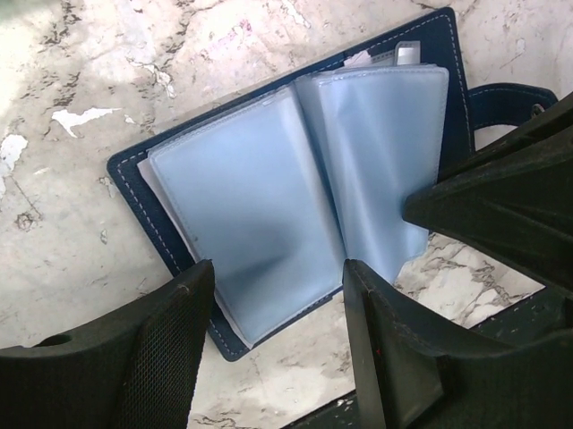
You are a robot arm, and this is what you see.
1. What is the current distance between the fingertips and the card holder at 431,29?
roughly 12.2 centimeters
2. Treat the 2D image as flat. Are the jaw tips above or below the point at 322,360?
above
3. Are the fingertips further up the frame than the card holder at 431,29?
no
